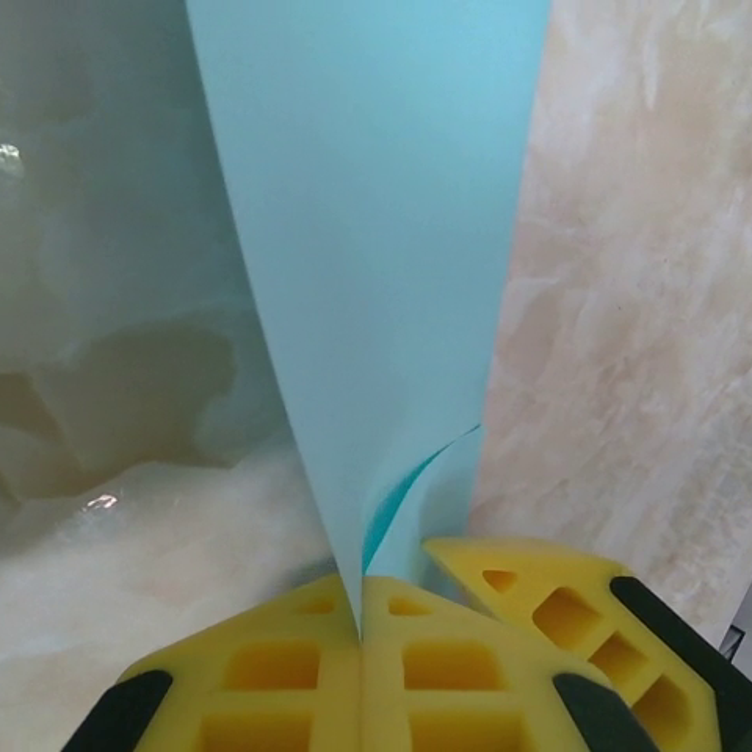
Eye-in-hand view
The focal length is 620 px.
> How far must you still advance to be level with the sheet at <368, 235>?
38 millimetres.
